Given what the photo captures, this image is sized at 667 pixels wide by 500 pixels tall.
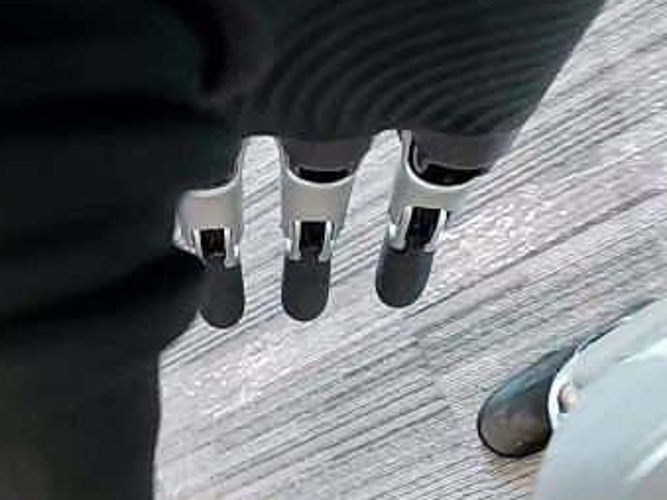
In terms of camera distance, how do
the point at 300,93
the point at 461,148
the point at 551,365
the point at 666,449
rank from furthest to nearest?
the point at 551,365, the point at 666,449, the point at 461,148, the point at 300,93

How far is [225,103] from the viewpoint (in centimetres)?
6.9

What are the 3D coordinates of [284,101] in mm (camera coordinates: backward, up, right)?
(-92, 21, -8)

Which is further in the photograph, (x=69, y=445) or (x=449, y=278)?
(x=449, y=278)

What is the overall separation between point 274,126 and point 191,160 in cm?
3.8

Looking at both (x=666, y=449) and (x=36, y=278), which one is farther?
(x=666, y=449)

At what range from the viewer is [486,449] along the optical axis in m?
0.532

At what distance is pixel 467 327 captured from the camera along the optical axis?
21.69 inches

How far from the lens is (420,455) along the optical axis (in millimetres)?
538

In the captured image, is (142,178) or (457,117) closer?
(142,178)

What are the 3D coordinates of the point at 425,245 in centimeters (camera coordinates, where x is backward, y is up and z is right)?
(-17.4, 0.1, 2.5)

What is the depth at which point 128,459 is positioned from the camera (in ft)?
0.197

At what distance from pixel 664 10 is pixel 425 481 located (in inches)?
17.45

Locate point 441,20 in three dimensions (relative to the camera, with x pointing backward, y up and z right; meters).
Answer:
(-0.083, 0.028, 0.013)

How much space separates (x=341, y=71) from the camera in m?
0.088

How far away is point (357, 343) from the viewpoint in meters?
0.567

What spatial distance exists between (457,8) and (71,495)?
72 mm

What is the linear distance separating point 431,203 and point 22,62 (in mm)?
121

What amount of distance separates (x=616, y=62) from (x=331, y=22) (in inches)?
22.00

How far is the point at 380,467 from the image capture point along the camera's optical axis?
1.779 ft

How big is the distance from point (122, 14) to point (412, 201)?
113 millimetres

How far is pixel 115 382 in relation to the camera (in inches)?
2.20

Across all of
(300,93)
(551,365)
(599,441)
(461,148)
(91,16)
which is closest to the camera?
(91,16)
